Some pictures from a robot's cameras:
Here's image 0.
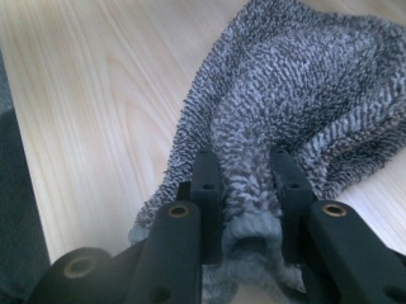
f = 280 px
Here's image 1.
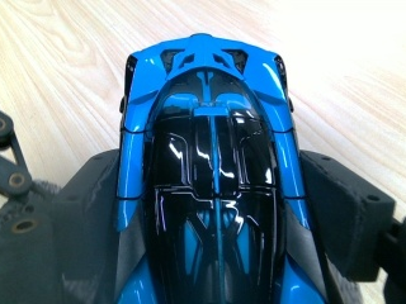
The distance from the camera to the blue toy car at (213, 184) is 7 cm.
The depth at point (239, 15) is 31 cm.
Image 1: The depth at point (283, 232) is 8 cm.
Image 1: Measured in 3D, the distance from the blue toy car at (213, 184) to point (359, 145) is 19 cm.
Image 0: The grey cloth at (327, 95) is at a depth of 10 cm.
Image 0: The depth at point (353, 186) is 11 cm.
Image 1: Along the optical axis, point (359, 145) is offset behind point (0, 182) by 12 cm.
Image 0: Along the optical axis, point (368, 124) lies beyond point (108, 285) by 3 cm.
